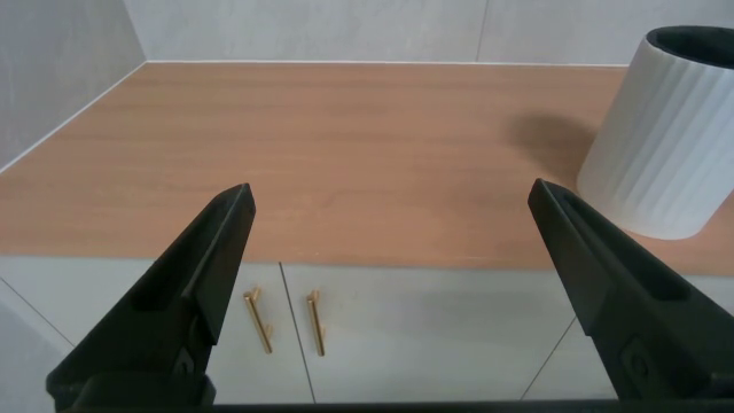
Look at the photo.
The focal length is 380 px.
From the camera's point of view, is the spot at pixel x=421, y=361 more than 40 centimetres away?
[a] No
[b] Yes
Answer: b
What depth does the camera see the spot at pixel x=443, y=387 at?
[a] 145.1 centimetres
[b] 70.7 centimetres
Answer: b
Order the spot at pixel x=389, y=149 and the spot at pixel x=546, y=87 by distance to the camera: which is closest?
[a] the spot at pixel x=546, y=87
[b] the spot at pixel x=389, y=149
Answer: b
Tell me the distance from the camera to the spot at pixel x=650, y=188.
[a] 19.6 centimetres
[b] 39.8 centimetres
[c] 80.9 centimetres
Answer: b
What's the depth of the spot at pixel x=364, y=34 in this frame?
[a] 82.8 centimetres
[b] 136.9 centimetres
Answer: a
